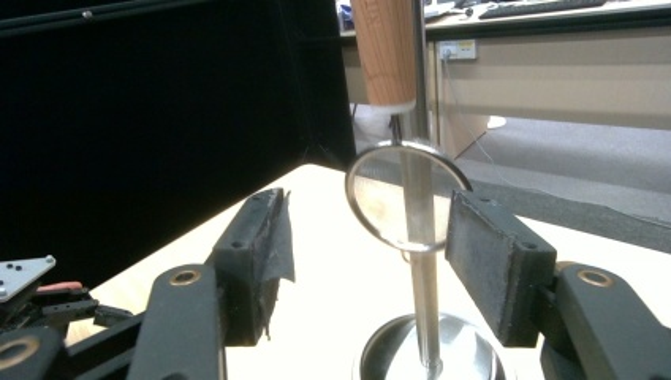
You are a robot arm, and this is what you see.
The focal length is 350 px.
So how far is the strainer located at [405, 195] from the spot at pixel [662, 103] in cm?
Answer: 142.3
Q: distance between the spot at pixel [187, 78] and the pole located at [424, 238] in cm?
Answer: 119.1
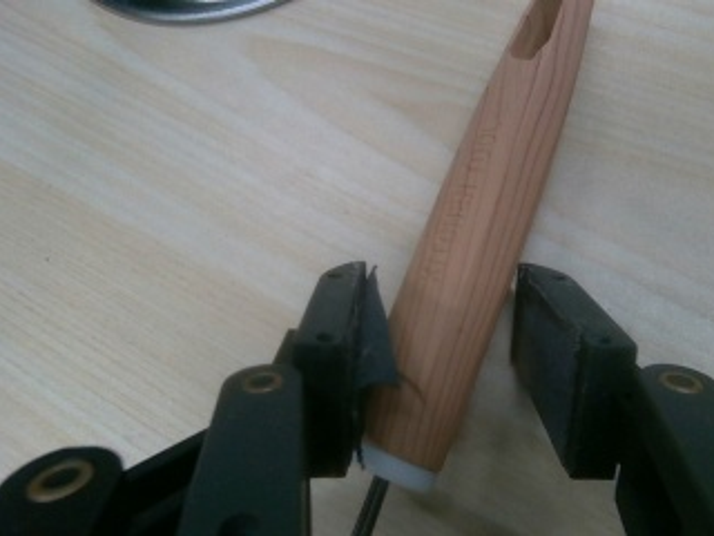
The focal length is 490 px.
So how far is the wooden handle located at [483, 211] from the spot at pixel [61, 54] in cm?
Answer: 16.1
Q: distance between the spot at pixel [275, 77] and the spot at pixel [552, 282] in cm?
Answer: 10.6
